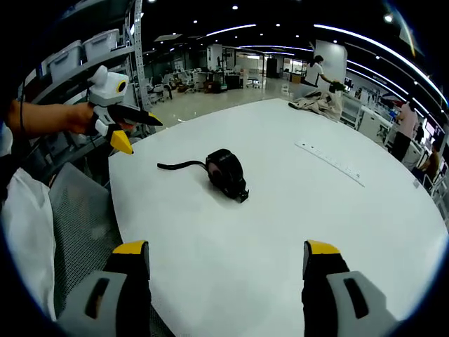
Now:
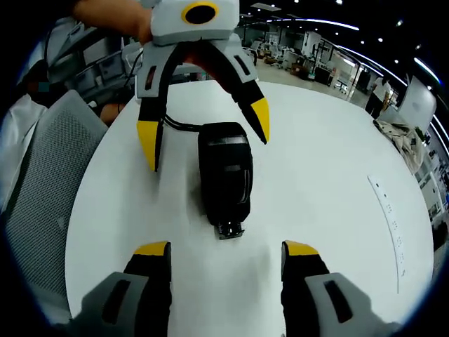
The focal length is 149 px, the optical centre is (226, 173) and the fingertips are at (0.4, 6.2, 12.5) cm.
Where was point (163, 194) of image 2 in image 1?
[191, 203]
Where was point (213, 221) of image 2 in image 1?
[233, 197]
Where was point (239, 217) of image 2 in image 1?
[243, 187]
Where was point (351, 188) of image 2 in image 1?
[287, 155]
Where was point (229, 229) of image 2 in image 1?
[242, 195]
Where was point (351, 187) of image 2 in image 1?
[286, 155]
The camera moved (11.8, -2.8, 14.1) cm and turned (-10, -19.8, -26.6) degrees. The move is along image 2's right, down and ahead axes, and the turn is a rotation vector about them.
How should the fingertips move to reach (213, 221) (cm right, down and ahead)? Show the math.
In image 1: (233, 197)
Lens distortion: small
With the camera's turn undone = (233, 197) rotated by (10, 19.8, 26.6) degrees = (279, 185)
Disparity in x = 279 - 213 = 66 px
Pixels from centre = 279 - 226 = 53 px
Depth = (focal length * move right - pixels from centre * move ahead) / disparity = (149 * 11.8 - 53 * 14.1) / 66 = (1758.2 - 747.3) / 66 = 1010.9 / 66 = 15.3 cm
Right of the camera: about -1.4 cm
Down from the camera: about 5.1 cm
Offset = (right, down, depth) - fingertips = (-1.4, 5.1, 15.3) - (0.4, 6.2, 12.5) = (-1.8, -1.1, 2.8) cm
Between the fingers? no
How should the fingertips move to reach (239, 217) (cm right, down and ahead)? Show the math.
In image 1: (243, 187)
Lens distortion: small
With the camera's turn undone = (243, 187) rotated by (10, 19.8, 26.6) degrees = (294, 181)
Disparity in x = 294 - 239 = 55 px
Pixels from centre = 294 - 226 = 68 px
Depth = (focal length * move right - pixels from centre * move ahead) / disparity = (149 * 11.8 - 68 * 14.1) / 55 = (1758.2 - 958.8) / 55 = 799.4 / 55 = 14.5 cm
Right of the camera: about 1.3 cm
Down from the camera: about 4.5 cm
Offset = (right, down, depth) - fingertips = (1.3, 4.5, 14.5) - (0.4, 6.2, 12.5) = (0.9, -1.7, 2.0) cm
Between the fingers? no
